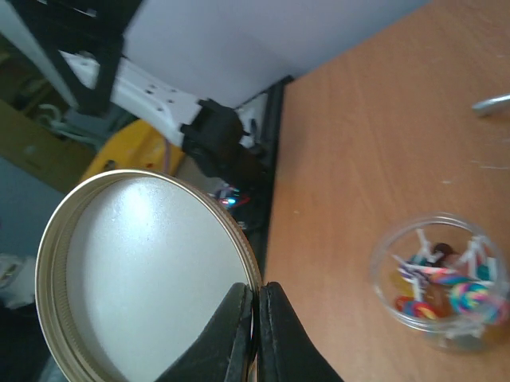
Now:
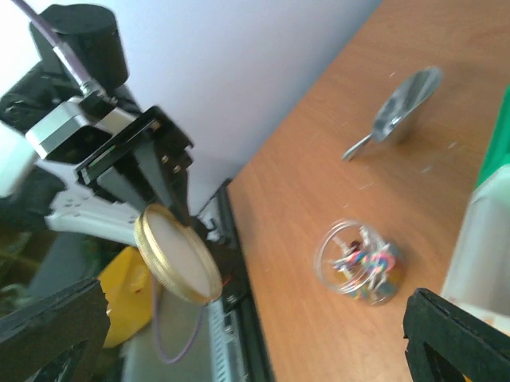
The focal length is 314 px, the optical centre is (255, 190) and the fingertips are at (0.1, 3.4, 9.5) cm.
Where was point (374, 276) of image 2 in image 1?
[465, 324]
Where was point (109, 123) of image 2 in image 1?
out of view
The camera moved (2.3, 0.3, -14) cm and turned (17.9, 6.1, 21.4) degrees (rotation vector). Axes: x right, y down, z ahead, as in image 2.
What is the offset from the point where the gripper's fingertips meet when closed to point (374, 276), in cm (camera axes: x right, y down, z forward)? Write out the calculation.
In image 1: (465, 324)
Lens distortion: small
With the camera's turn undone = (465, 324) rotated by (-17.9, -6.1, -21.4) degrees = (502, 347)
Shift in x = 502 - 374 = 128 px
Pixels from centre = 502 - 255 = 247 px
Depth = (focal length * move right - pixels from centre * move ahead) / shift = (314 * 2.3 - 247 * (-14)) / 128 = (722.2 - (-3458)) / 128 = 4180.2 / 128 = 32.7 cm
Right of the camera: about 12.5 cm
Down from the camera: about 9.1 cm
From the fingertips = (right, down, depth) - fingertips = (12.5, 9.1, 32.7) - (0.1, 3.4, 9.5) = (12.4, 5.7, 23.2) cm
Would closing now pinch that exact spot? no
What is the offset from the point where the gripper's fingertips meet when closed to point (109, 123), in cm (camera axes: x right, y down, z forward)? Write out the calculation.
In image 1: out of view, so can't triangulate
Depth: about 24.6 cm
Right of the camera: about -11.6 cm
Down from the camera: about -5.3 cm
From the fingertips = (right, down, depth) - fingertips = (-11.6, -5.3, 24.6) - (0.1, 3.4, 9.5) = (-11.7, -8.7, 15.1) cm
Would closing now pinch that exact spot? no
